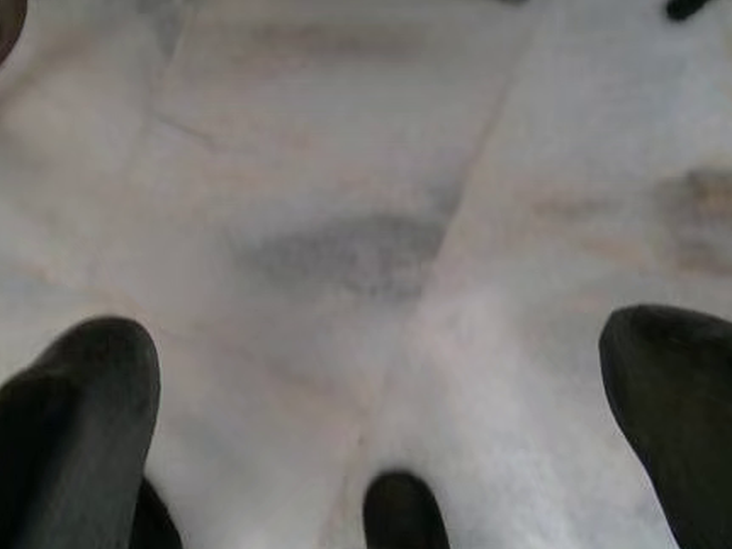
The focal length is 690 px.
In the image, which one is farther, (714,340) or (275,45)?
(275,45)

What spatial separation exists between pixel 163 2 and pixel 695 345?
73.0cm

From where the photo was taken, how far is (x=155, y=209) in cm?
67.6

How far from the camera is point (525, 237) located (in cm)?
64.5

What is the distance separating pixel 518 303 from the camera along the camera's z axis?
637 mm

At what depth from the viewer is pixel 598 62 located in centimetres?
66.3

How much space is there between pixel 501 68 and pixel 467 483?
0.388m

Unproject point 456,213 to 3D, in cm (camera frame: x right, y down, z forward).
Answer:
(8.3, -5.6, 65.2)

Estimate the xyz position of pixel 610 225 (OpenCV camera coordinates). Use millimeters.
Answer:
(222, -44, 644)

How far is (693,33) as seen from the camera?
66.0cm

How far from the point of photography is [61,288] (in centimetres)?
67.4

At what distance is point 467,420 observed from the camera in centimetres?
62.4

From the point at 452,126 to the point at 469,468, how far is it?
0.318m

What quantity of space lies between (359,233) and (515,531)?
0.304 m

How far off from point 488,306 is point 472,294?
1.8cm

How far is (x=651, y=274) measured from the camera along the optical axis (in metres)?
0.636

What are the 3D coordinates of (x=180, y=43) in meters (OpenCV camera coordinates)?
(-0.190, -0.236, 0.698)

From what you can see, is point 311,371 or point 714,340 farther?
point 311,371

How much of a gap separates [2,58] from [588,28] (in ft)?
1.734

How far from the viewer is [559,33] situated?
2.193 ft
